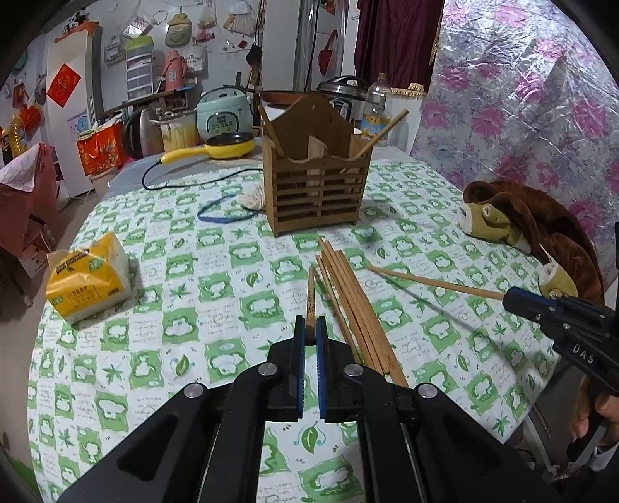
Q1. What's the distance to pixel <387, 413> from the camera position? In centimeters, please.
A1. In this image, the depth of pixel <387, 413> is roughly 5.7 cm.

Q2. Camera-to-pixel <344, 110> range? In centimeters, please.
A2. From where the picture was taken, pixel <344, 110> is about 81.3 cm away.

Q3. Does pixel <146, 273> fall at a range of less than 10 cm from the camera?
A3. No

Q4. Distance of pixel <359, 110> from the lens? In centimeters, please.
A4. Looking through the camera, pixel <359, 110> is about 81.8 cm away.

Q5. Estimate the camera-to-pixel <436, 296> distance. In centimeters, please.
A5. From where the picture was taken, pixel <436, 296> is about 28.7 cm away.

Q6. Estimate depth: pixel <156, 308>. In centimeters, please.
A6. The camera is separated from pixel <156, 308> by 23.8 cm.

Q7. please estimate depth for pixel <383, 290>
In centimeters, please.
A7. From the lens, pixel <383, 290> is about 29.1 cm away.

